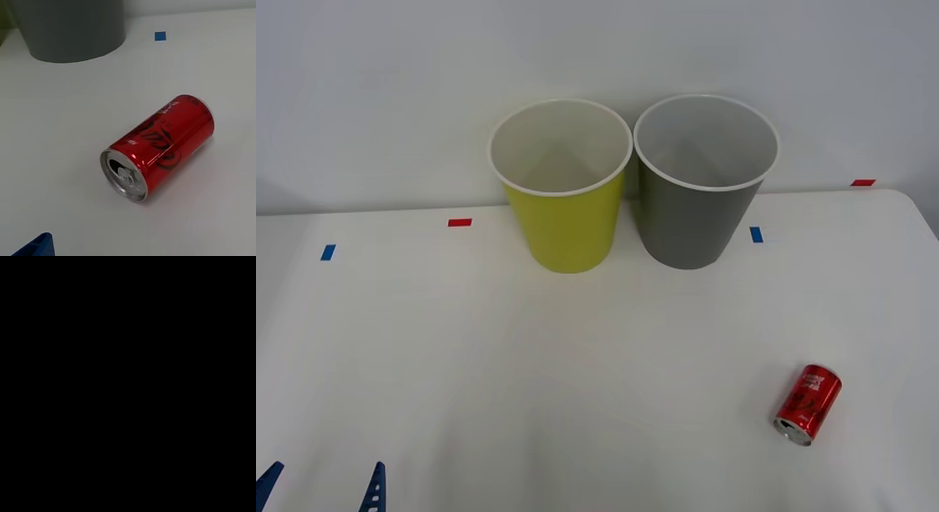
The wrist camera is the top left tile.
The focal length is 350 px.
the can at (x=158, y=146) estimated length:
11 cm
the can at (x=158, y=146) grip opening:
5 cm
